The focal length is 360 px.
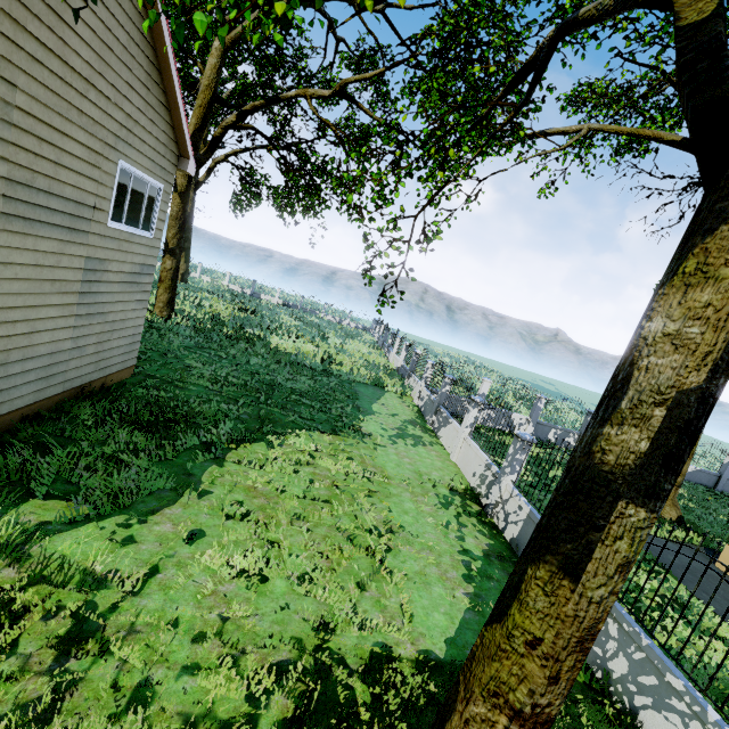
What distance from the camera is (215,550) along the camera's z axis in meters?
5.60

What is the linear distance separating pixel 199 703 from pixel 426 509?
606cm

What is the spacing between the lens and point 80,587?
4.40 meters

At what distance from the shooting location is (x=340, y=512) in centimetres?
752

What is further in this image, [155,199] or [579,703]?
[155,199]

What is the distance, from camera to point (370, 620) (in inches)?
207

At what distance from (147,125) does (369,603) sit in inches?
417

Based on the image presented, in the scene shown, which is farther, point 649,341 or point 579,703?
point 579,703

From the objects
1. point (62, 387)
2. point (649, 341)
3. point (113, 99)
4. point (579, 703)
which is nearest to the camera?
point (649, 341)

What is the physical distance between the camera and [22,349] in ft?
21.6

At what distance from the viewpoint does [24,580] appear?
429 centimetres

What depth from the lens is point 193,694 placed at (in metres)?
3.73

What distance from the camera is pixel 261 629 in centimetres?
462

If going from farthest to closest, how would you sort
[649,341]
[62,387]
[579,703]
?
[62,387]
[579,703]
[649,341]

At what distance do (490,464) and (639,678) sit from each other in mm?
5570

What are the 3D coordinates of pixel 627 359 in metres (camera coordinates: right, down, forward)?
(1.97, -0.04, 2.74)

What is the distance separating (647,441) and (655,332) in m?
0.77

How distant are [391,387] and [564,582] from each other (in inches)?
685

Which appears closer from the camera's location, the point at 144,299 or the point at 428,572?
the point at 428,572

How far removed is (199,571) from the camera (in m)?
5.16

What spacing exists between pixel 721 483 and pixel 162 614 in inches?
1150

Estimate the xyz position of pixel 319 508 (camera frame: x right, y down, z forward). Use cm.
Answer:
(-91, 292, 738)

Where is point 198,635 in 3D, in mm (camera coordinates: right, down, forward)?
(-1961, 3201, 4312)
